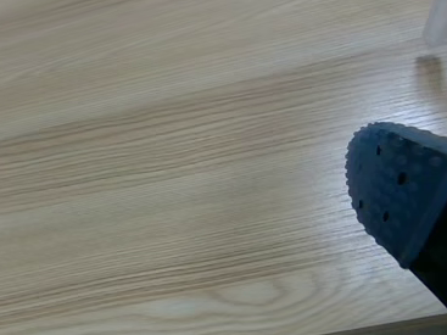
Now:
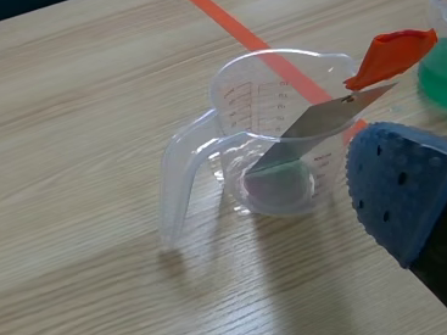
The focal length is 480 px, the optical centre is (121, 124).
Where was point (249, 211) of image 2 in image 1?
out of view
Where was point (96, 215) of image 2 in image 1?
[353, 26]
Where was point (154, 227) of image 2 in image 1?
[412, 36]
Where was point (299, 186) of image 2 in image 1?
out of view
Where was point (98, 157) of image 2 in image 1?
out of view
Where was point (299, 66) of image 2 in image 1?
out of view
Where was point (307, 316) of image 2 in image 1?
out of view
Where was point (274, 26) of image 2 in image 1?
out of view
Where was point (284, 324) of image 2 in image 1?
out of view
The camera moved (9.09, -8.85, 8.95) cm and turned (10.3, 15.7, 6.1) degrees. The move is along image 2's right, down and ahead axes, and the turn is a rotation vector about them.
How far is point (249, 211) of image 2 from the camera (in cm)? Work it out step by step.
In image 1: out of view, so can't triangulate
Estimated depth: about 34.0 cm
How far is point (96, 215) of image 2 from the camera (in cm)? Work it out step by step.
In image 1: (353, 26)
Lens distortion: small
Without the rotation = (353, 26) rotated by (-10.3, -15.7, -6.1) degrees = (197, 103)
Disparity in y = 103 - 215 = -112 px
Pixels from centre = 103 - 124 = -21 px
Depth = (focal length * move down - pixels from centre * move ahead) / disparity = (480 * (-8.85) - (-21) * 8.95) / (-112) = (-4248 - (-187.95)) / (-112) = -4060.05 / (-112) = 36.3 cm
